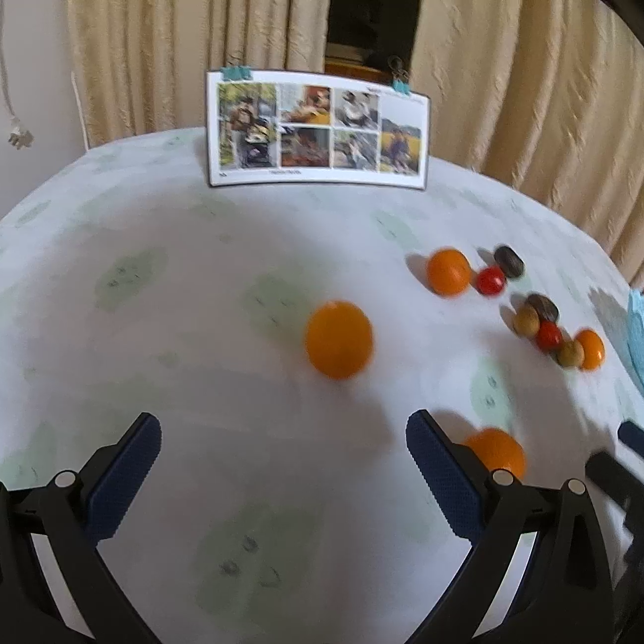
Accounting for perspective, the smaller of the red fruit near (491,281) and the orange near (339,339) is the red fruit.
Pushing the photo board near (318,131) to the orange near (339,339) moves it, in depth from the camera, closer
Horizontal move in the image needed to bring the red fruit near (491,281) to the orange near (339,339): left.
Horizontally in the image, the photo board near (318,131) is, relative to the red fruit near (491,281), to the left.
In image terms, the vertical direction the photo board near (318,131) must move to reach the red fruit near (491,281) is down.
